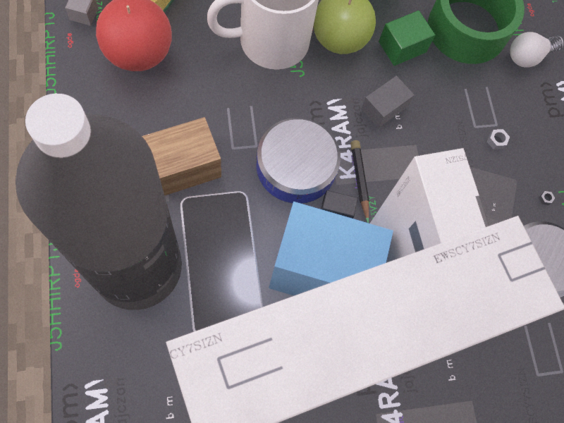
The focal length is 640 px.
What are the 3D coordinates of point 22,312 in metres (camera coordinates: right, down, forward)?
(-0.517, 0.202, 1.271)

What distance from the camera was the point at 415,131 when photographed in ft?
2.294

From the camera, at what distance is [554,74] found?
73.8cm

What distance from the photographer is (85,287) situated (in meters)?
0.615

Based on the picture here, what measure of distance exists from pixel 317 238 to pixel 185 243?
0.481 feet

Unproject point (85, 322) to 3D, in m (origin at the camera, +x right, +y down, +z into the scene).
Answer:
(-0.186, 0.105, 0.605)

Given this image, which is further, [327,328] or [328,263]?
[328,263]

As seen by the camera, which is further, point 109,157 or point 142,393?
point 142,393

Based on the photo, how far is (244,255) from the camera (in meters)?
0.630

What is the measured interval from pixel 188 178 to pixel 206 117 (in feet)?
0.283

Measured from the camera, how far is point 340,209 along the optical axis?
2.091 feet

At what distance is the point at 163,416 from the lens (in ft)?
1.911

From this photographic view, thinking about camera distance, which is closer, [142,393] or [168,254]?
[168,254]

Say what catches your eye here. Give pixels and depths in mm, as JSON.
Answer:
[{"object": "block", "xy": [326, 249], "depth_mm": 554}, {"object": "nut", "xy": [548, 195], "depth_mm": 683}, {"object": "bulb", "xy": [533, 48], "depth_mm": 703}, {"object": "bottle", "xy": [99, 201], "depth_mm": 376}]

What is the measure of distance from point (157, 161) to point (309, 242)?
0.171 meters

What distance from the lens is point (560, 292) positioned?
0.524m

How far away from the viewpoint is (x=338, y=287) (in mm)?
330

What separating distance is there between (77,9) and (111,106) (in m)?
0.114
